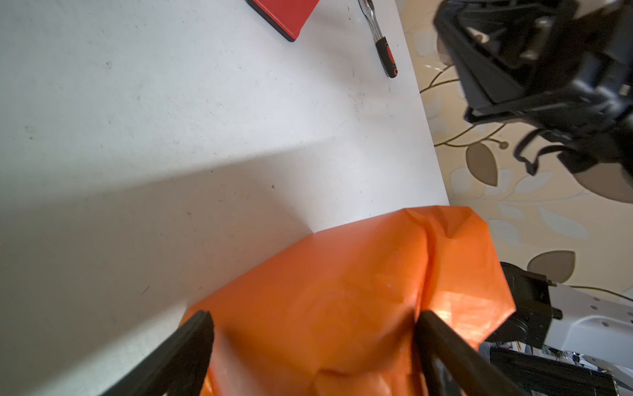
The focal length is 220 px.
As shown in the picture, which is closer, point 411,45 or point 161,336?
point 161,336

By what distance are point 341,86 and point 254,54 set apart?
13.5 centimetres

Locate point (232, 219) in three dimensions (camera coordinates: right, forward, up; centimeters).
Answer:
(-6.6, 17.4, -1.6)

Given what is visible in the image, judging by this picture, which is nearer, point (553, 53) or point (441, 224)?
point (441, 224)

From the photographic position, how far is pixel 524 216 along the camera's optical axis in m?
0.55

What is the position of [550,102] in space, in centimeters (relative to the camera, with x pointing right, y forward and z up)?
(16.6, 15.7, 6.4)

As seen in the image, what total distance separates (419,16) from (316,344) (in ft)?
2.39

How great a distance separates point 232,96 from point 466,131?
0.60 m

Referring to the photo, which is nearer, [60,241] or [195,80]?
[60,241]

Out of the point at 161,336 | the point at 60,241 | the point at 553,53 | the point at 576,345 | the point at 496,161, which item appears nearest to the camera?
the point at 60,241

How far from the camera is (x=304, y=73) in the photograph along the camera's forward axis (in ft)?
0.85

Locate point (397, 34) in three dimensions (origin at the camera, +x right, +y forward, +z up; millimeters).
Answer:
(184, 502, 347)

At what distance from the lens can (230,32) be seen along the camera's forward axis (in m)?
0.20

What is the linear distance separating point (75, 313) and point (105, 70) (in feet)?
0.42

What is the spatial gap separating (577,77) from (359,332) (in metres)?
0.21

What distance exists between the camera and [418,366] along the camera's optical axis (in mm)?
82

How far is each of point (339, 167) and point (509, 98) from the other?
6.47 inches

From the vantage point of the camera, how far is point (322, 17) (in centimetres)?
30.4

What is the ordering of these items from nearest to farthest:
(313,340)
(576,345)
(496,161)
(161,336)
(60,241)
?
1. (313,340)
2. (60,241)
3. (161,336)
4. (576,345)
5. (496,161)

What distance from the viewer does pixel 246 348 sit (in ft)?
0.28

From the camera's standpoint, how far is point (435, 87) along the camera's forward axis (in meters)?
0.58

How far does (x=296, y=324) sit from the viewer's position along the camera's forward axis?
0.262ft

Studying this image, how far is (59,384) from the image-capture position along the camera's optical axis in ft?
0.35
